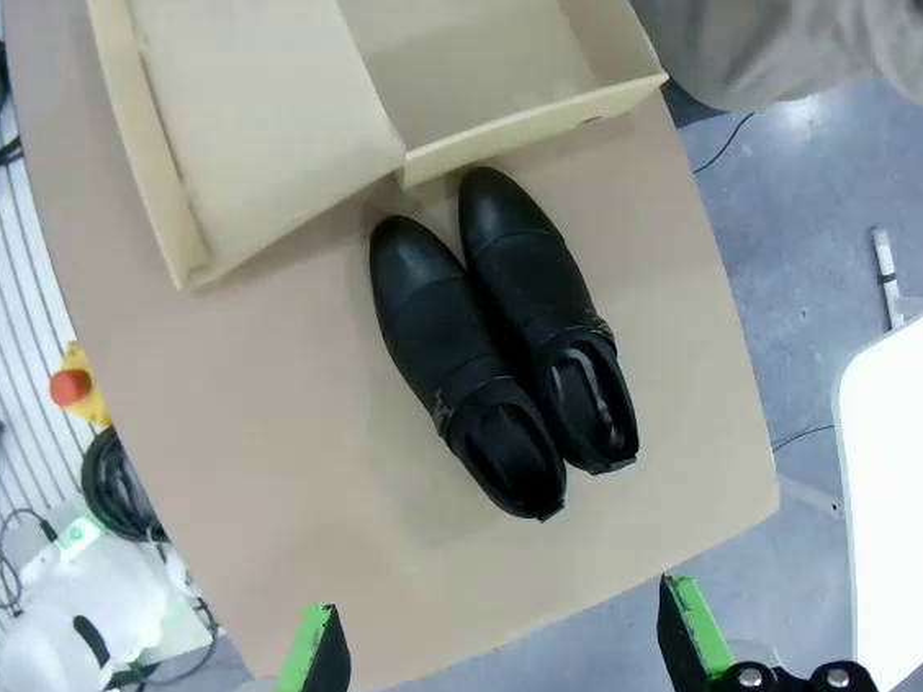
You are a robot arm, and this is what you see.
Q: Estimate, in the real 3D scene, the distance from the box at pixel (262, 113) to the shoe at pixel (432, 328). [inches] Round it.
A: 9 inches
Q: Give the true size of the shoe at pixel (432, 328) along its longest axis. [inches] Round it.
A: 10 inches
